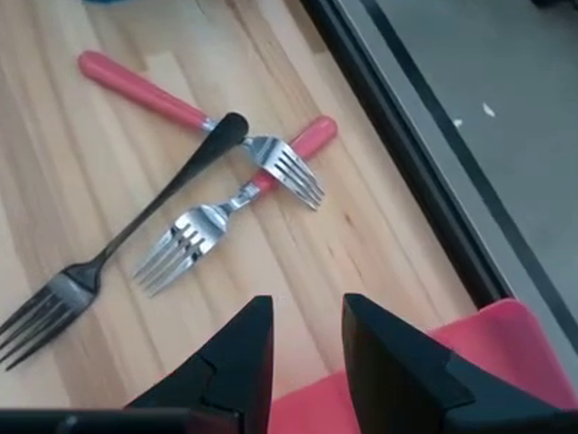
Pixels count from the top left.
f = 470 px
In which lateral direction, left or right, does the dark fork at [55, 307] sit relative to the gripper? Left, that's it.
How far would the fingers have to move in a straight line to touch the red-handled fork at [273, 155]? The fingertips are 22.3 cm from the red-handled fork at [273, 155].
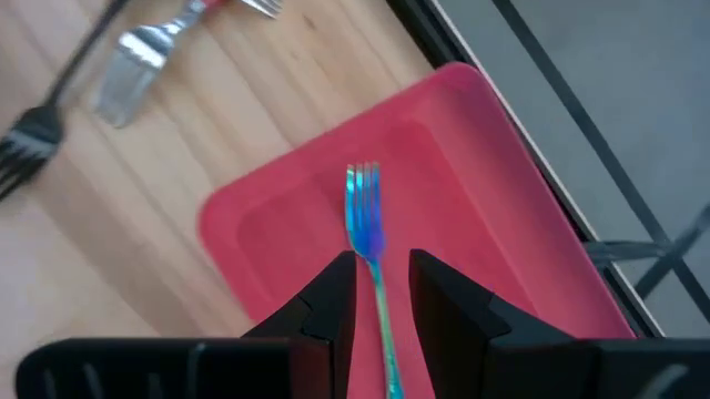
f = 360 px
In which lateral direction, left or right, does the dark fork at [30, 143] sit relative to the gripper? Left, that's it.
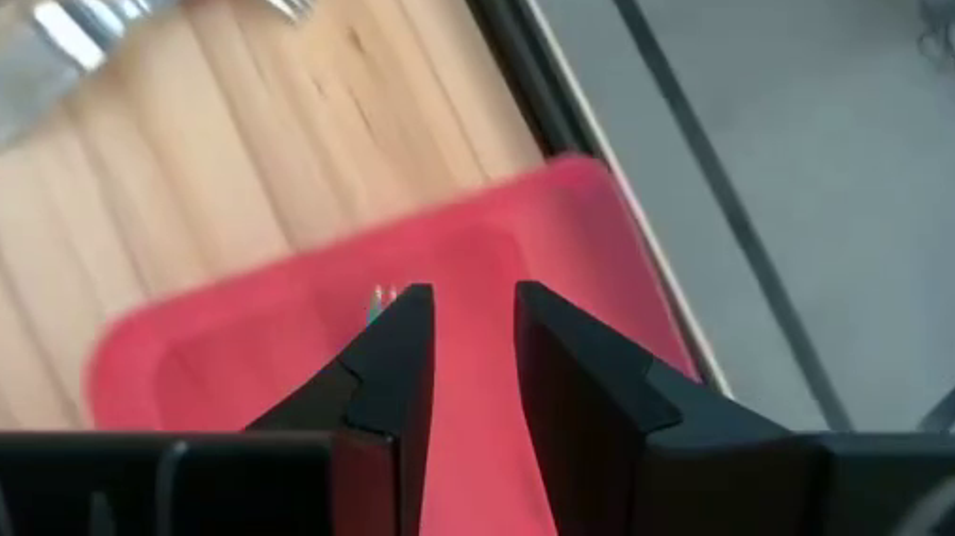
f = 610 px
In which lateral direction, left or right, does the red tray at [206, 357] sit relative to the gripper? Left, that's it.
